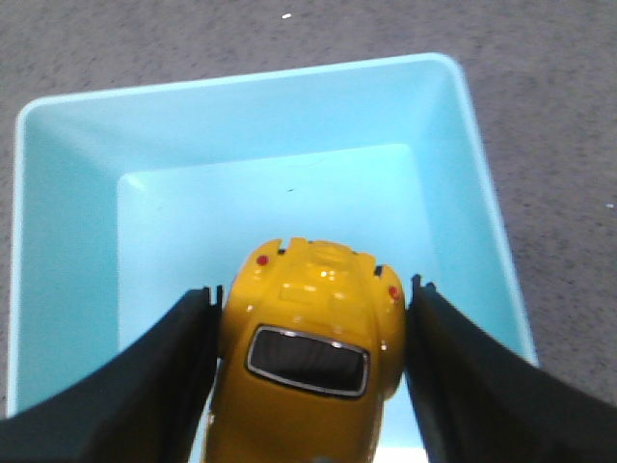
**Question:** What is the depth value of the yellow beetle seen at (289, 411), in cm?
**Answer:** 9.5

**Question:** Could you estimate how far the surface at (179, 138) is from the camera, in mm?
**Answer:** 309

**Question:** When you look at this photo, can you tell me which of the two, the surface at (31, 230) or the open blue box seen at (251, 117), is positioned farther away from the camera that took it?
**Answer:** open blue box seen at (251, 117)

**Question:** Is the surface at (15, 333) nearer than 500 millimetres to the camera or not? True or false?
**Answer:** true

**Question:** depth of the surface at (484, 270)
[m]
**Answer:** 0.247

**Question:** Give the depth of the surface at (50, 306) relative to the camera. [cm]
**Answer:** 25.3

